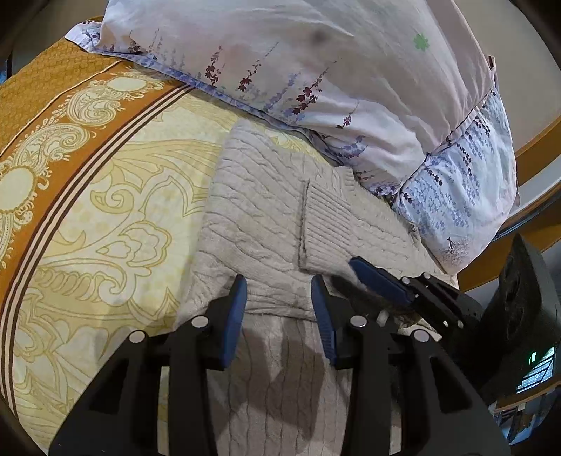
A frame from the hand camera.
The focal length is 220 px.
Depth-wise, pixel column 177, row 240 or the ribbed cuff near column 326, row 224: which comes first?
Pixel column 177, row 240
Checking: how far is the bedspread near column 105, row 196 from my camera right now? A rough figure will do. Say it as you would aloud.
Ten centimetres
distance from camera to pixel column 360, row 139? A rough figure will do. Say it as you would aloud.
Twenty-four centimetres
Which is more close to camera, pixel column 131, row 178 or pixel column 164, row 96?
Pixel column 131, row 178
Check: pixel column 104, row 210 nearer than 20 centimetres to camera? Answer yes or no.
Yes
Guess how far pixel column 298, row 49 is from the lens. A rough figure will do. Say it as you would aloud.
Fifteen centimetres
